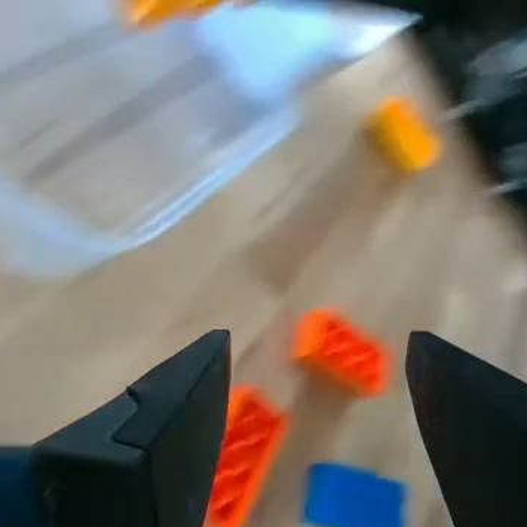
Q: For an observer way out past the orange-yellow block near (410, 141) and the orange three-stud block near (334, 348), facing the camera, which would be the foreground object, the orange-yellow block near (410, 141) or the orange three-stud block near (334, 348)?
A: The orange-yellow block.
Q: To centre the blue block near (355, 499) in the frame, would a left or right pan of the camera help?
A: Right.
